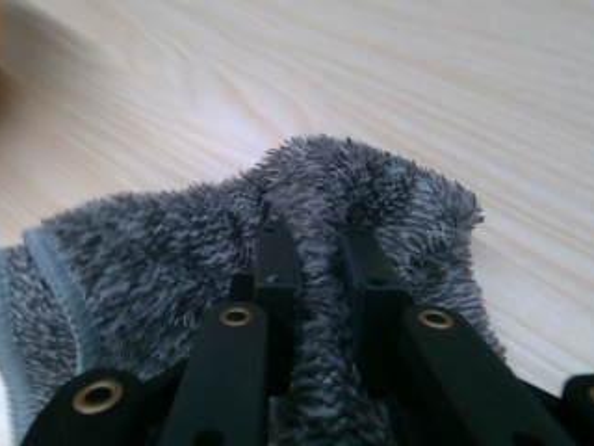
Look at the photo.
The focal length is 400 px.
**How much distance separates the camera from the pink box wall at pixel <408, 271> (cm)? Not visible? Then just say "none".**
none

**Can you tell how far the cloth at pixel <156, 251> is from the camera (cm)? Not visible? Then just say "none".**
8.7 centimeters, roughly.

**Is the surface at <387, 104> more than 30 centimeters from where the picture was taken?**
No.

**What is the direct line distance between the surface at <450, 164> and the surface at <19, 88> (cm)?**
Roughly 19.7 centimeters in a straight line.

